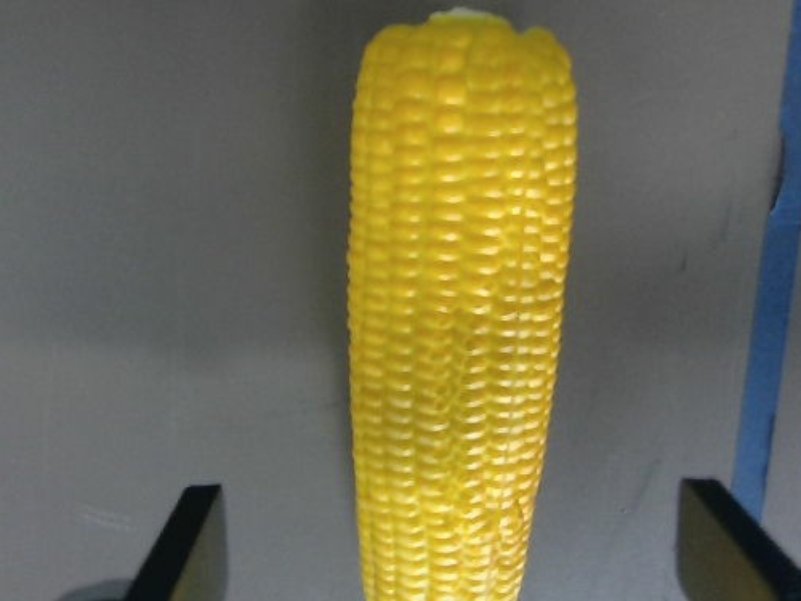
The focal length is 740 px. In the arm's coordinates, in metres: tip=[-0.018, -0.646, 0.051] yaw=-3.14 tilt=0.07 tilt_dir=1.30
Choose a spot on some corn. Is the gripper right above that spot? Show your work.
Corn: pixel (463, 133)
Spot straight below the gripper: (444, 495)
Error right in the image ≈ 0.003 m
Error up in the image ≈ 0.078 m
Image right, in the arm's axes = (cos(yaw), sin(yaw)) = (cos(-3.14), sin(-3.14)) = (-1.000, -0.002)
Image up, in the arm's axes = (-sin(yaw), cos(yaw)) = (0.002, -1.000)
Move = error right × image right + error up × image up = 0.003 × (-1.000, -0.002) + 0.078 × (0.002, -1.000) = (-0.003, -0.078) m
Goal = tip + move = (-0.018, -0.646) + (-0.003, -0.078) = (-0.021, -0.724) m
Distance to move = √((-0.003)² + (-0.078)²) = 0.078 m
Lined up (within 0.02 m)? 0.078 ≥ 0.02, so no
